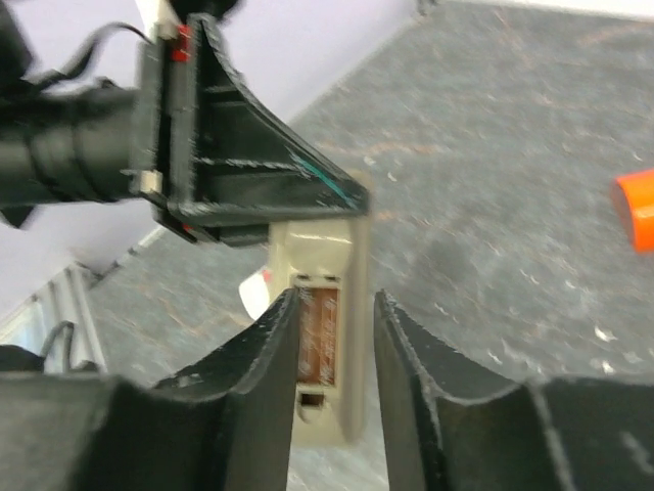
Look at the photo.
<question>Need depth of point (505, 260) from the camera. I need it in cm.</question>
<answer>37.5</answer>
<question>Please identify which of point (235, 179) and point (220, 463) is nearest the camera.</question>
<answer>point (220, 463)</answer>
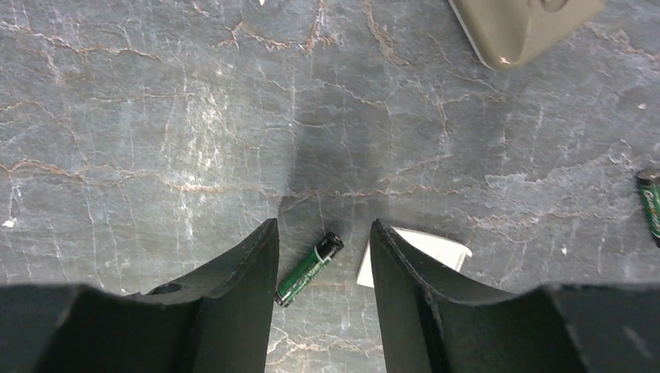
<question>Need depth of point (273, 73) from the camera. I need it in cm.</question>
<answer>14.1</answer>
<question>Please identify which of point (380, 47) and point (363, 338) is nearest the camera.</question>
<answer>point (380, 47)</answer>
